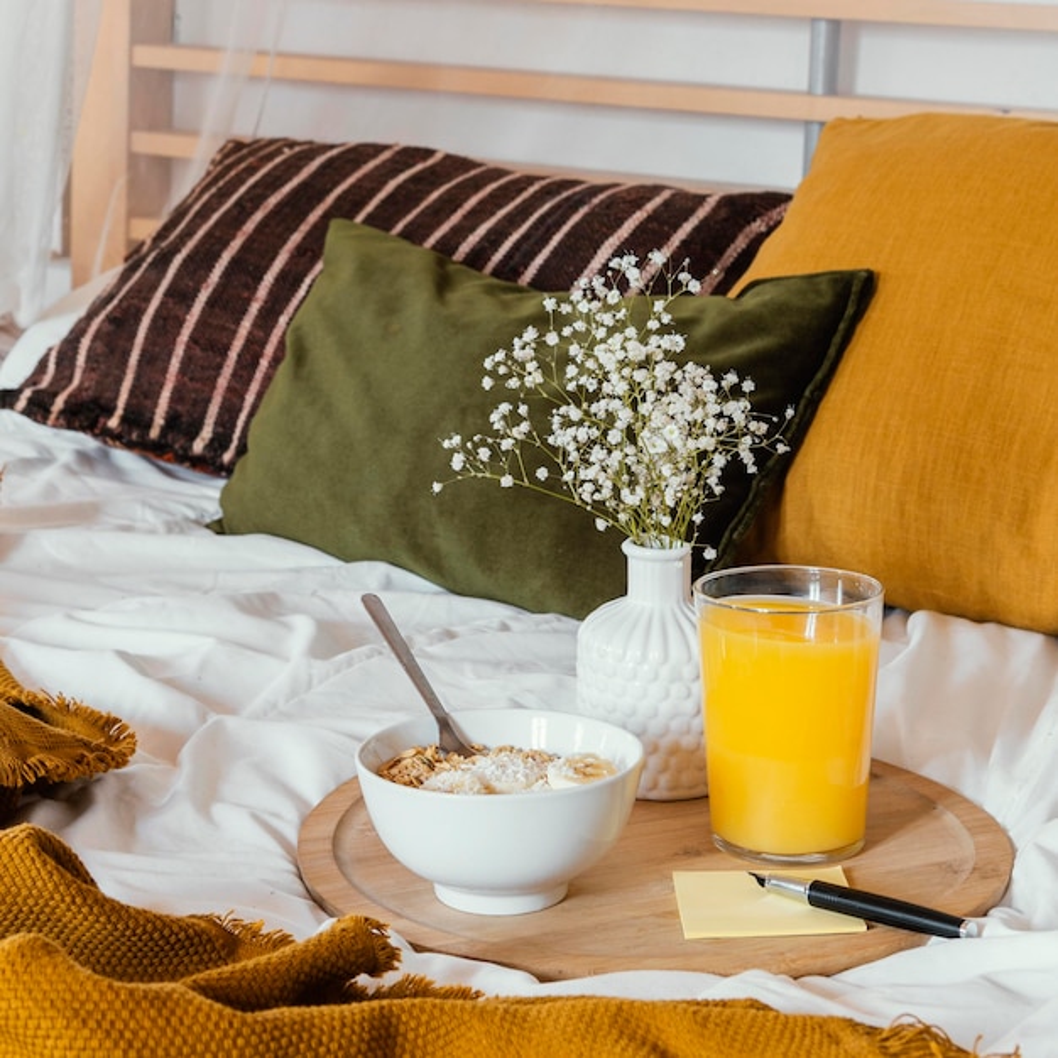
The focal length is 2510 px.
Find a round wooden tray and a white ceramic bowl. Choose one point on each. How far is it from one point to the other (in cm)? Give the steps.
Round wooden tray: pixel (643, 888), depth ~ 113.0 cm
White ceramic bowl: pixel (506, 823), depth ~ 107.0 cm
Offset in the image plane ~ 7.1 cm
Depth offset = 113.0 - 107.0 = 6.0 cm
Straight-line distance = sqrt(offset in the image plane**2 + depth offset**2) = sqrt(7.1**2 + 6.0**2) = 9.3 cm
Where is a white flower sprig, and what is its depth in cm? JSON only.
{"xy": [616, 409], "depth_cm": 123.0}
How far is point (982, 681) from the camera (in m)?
1.409
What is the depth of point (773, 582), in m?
1.189
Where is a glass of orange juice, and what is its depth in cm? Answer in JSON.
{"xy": [788, 708], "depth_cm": 114.7}
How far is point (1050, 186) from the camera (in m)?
1.557
